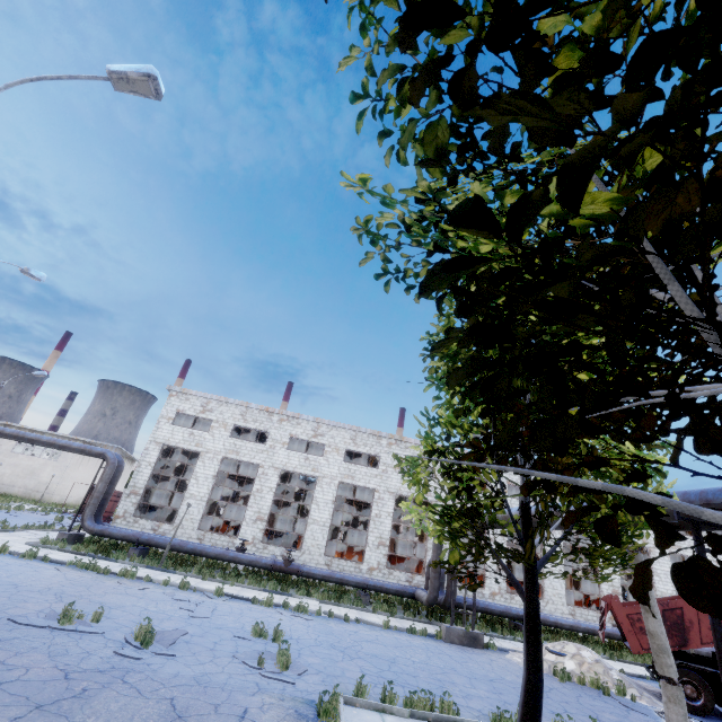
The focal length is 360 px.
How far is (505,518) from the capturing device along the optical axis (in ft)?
44.1

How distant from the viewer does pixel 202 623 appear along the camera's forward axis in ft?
38.0

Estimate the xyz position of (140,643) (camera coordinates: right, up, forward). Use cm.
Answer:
(-537, -689, 880)

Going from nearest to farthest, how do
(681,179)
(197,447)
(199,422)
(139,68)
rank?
(681,179)
(139,68)
(197,447)
(199,422)

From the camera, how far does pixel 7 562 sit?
14.1 m

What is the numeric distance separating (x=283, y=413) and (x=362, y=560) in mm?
12279

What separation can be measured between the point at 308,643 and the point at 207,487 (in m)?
17.4

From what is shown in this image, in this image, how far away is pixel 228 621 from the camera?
488 inches

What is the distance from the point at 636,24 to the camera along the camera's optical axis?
175cm

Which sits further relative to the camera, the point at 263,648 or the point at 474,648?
the point at 474,648

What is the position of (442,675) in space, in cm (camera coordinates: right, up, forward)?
(257, -989, 1136)

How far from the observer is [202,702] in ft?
22.7

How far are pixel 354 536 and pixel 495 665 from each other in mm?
19250

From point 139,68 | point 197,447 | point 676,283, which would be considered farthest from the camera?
point 197,447

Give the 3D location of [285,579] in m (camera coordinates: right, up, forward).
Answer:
(-4.73, -13.77, 22.77)

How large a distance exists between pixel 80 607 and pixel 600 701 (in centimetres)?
1686

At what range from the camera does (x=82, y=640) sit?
8.53 meters

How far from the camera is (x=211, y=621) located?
39.4 ft

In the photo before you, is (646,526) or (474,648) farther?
(474,648)

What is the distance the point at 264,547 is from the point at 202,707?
19969 millimetres

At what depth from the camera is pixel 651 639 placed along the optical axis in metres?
9.94

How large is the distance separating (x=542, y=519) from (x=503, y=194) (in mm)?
4029

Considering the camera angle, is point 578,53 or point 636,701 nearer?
point 578,53
